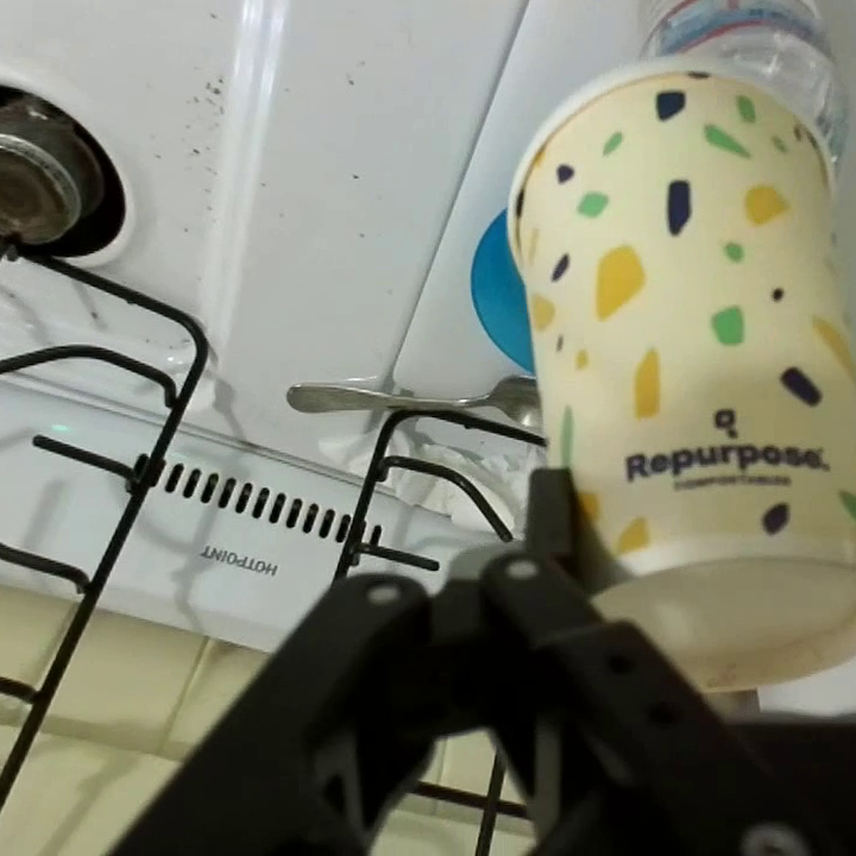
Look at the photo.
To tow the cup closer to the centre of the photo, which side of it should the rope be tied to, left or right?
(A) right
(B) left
B
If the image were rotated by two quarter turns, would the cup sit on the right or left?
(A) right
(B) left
B
